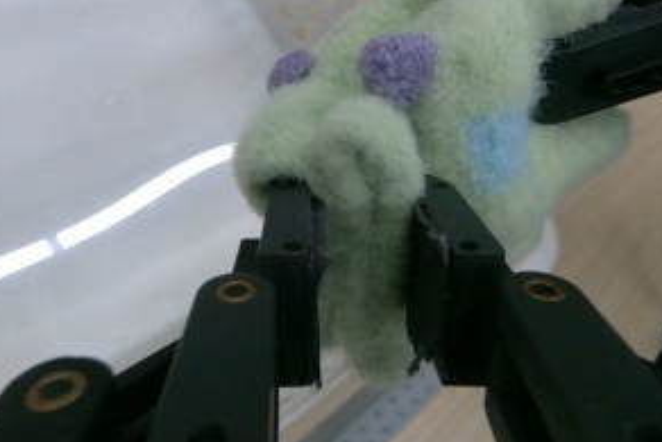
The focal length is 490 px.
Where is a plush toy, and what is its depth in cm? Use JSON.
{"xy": [402, 105], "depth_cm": 9.3}
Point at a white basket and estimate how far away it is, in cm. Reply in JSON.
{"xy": [28, 12], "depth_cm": 21.0}
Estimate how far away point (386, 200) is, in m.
0.089
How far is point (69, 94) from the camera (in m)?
0.205
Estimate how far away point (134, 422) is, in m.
0.061
